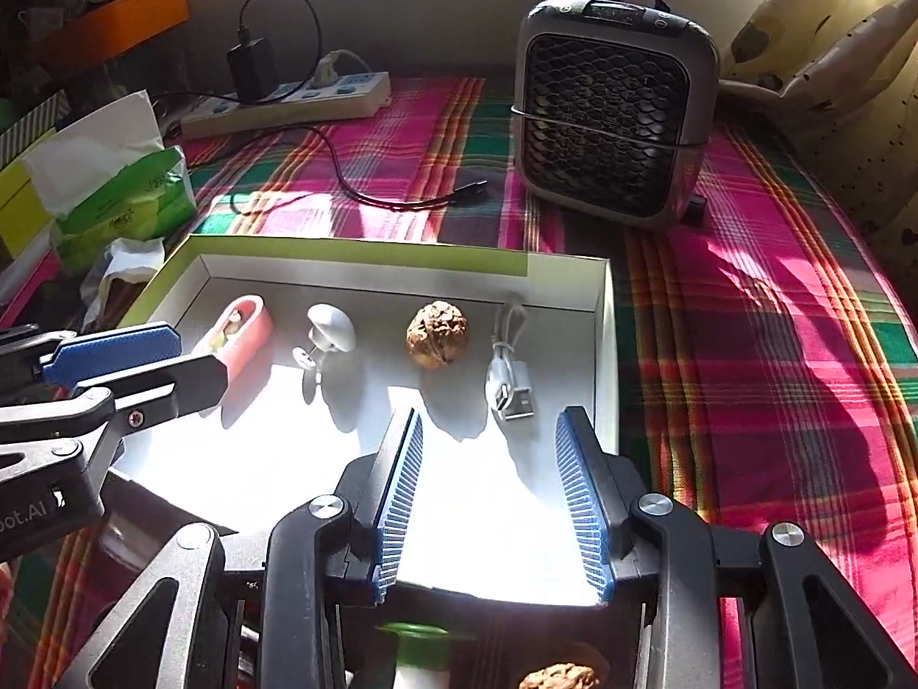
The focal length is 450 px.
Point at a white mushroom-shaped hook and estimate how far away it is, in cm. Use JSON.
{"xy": [331, 333], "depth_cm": 19.4}
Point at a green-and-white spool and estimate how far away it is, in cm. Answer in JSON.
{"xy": [419, 673], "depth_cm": 9.9}
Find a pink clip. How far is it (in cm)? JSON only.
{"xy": [240, 336], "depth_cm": 19.9}
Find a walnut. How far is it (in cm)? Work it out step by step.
Position in the image: (438, 333)
Edge pixels: (436, 300), (436, 368)
Apparent size = 368 − 300 = 68 px
Physical size ≈ 3.0 cm
Depth = focal length × physical size / apparent size = 450 × 3.0 / 68 = 19.9 cm
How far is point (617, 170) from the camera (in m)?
0.242
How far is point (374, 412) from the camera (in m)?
0.188
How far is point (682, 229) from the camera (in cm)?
27.4
